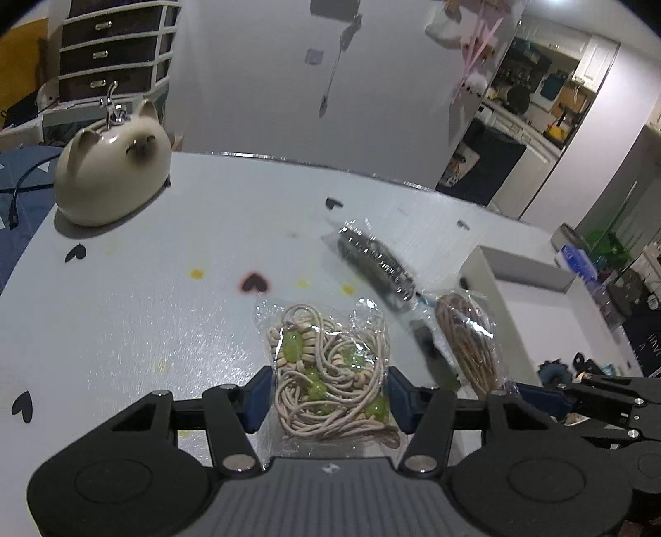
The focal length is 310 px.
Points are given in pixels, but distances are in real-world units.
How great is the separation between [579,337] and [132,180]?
2.461 feet

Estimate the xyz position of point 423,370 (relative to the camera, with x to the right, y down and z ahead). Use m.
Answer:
(0.098, 0.071, 0.305)

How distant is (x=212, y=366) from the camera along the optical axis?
0.245 m

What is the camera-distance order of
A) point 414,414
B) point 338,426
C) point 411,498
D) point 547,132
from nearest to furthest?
point 411,498 < point 414,414 < point 338,426 < point 547,132

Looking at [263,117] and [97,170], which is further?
[263,117]

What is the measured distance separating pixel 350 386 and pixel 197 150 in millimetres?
1160

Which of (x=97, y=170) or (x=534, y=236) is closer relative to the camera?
(x=97, y=170)

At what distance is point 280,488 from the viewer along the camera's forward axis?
2.06 inches

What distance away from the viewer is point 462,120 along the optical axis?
101.5 centimetres

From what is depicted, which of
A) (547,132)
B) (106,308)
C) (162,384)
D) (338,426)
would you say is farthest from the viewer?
(547,132)

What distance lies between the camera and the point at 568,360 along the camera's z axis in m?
0.385

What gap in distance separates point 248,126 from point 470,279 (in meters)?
0.957

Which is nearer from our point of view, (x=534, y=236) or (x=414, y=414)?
(x=414, y=414)

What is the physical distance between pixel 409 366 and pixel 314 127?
3.301 ft

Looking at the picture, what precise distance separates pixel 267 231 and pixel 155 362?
0.209m

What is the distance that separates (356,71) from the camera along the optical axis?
2.767 feet

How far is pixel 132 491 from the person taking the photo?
4.3 cm

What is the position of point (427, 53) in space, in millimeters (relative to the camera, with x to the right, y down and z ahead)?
(348, -880, 781)

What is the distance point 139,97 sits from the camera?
0.576 metres

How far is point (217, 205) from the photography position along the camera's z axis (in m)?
0.373

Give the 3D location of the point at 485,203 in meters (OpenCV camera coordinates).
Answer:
(0.848, -0.534, 1.458)

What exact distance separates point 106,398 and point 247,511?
0.228 m

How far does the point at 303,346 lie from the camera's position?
15.9 centimetres
